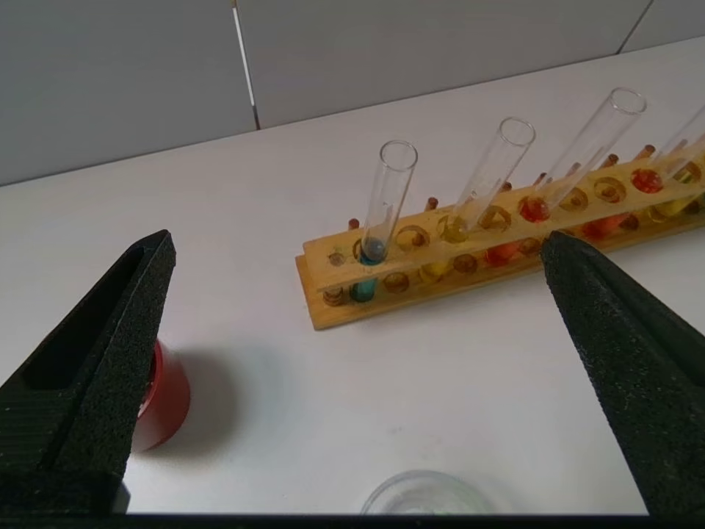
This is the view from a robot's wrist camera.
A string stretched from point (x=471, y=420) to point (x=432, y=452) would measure 1.5 inches.
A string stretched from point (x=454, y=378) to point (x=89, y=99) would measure 14.8 inches.
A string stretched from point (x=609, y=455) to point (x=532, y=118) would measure 12.6 inches.
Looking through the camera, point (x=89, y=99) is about 15.0 inches away.
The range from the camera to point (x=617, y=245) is 16.6 inches.
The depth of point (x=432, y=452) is 13.6 inches.
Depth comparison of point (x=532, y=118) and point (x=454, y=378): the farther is point (x=532, y=118).
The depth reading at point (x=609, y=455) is 13.8 inches.
